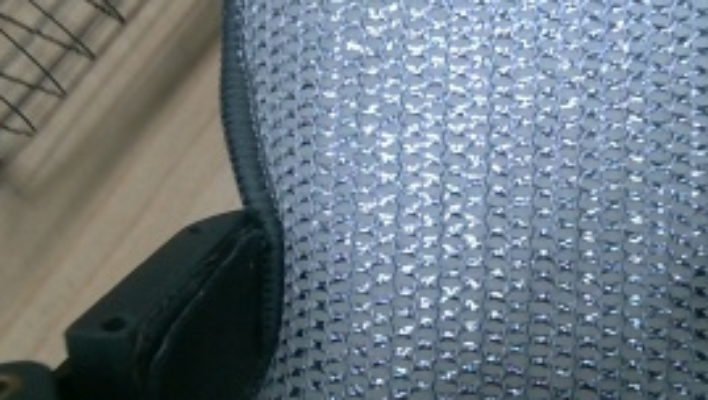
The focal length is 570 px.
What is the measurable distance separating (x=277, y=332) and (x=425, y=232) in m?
0.028

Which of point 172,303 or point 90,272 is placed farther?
point 90,272

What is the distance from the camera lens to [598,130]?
0.258ft

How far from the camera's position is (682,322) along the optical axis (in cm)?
7.8

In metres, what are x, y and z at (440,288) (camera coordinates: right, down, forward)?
(0.013, 0.013, 0.083)

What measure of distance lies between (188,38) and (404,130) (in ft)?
0.354

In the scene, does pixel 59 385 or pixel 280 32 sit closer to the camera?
pixel 59 385

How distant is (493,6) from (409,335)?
1.95 inches

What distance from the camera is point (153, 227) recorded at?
0.168 metres

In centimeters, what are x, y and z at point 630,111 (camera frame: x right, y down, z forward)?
(4.0, -1.3, 7.8)

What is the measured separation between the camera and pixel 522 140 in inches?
3.17

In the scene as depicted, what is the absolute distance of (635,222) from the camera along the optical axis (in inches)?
3.09

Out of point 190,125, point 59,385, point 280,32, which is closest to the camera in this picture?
point 59,385

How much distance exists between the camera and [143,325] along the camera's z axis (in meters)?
0.065

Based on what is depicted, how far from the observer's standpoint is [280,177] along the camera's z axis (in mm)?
90

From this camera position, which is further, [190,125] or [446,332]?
[190,125]

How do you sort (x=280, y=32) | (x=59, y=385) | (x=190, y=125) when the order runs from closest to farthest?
(x=59, y=385), (x=280, y=32), (x=190, y=125)

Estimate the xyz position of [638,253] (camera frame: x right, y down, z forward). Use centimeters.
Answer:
(4.2, 0.8, 7.9)

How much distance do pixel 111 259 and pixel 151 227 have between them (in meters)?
0.014

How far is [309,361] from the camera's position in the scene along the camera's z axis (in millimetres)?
87

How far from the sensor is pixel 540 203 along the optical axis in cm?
8.0

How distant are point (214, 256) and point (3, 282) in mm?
126
